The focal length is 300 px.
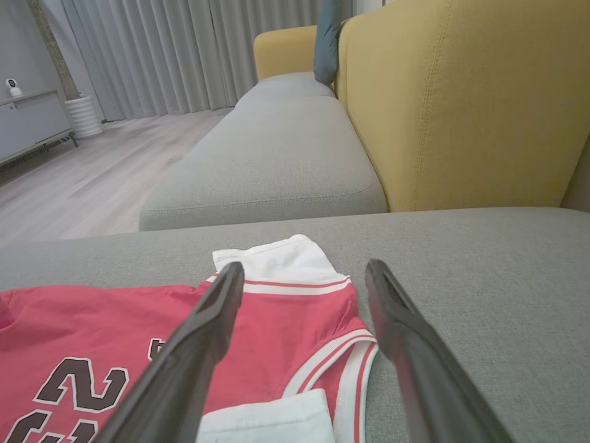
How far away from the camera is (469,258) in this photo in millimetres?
339

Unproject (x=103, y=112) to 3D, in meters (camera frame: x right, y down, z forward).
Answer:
(-2.334, -1.320, 3.786)

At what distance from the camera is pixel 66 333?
30.0cm

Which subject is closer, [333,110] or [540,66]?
[540,66]

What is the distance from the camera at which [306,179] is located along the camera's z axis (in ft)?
2.173

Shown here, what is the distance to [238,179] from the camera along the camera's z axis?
69.0 cm

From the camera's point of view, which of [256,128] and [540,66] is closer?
[540,66]

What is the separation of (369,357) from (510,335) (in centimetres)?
12.6

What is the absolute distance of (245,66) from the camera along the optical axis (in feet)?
11.443

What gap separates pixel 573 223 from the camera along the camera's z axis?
1.318 ft

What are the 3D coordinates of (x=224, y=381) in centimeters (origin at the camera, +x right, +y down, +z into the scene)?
(-5.6, 12.7, 23.2)

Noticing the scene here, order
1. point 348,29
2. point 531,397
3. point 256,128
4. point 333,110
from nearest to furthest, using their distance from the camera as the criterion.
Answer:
point 531,397
point 256,128
point 333,110
point 348,29

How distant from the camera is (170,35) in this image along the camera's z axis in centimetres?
337.3

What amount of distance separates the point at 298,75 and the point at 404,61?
1969 mm

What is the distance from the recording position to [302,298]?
0.292 meters

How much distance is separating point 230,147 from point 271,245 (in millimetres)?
565

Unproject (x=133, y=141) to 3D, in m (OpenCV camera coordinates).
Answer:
(-1.419, -0.695, 2.719)

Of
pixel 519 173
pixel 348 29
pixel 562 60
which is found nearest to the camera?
pixel 562 60

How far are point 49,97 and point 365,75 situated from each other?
9.311 feet

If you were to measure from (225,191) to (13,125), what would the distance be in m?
2.526

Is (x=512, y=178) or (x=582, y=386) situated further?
(x=512, y=178)

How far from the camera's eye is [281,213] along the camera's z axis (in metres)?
0.633

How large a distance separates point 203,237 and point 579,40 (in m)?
0.610
